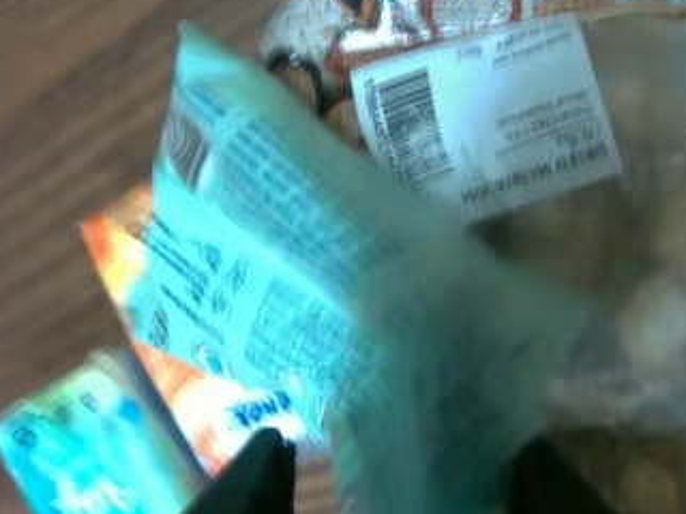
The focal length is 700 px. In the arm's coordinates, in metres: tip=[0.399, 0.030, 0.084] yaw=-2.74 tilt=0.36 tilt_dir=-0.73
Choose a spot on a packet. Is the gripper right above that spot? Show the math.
Packet: pixel (99, 465)
Spot straight below the gripper: (476, 309)
Gap right in the picture: about -0.096 m
Gap up in the picture: about -0.041 m
Picture right, in the arm's axes = (cos(yaw), sin(yaw)) = (cos(-2.74), sin(-2.74)) = (-0.920, -0.391)
Picture up, in the arm's axes = (-sin(yaw), cos(yaw)) = (0.391, -0.920)
Move = gap right * picture right + gap up * picture up = -0.096 * (-0.920, -0.391) + (-0.041) * (0.391, -0.920) = (0.072, 0.075) m
New position = tip + move = (0.399, 0.030) + (0.072, 0.075) = (0.471, 0.105) m
Length of the move = sqrt(0.072^2 + 0.075^2) = 0.104 m
Lined up (within 0.02 m)? 0.104 >= 0.02, so no
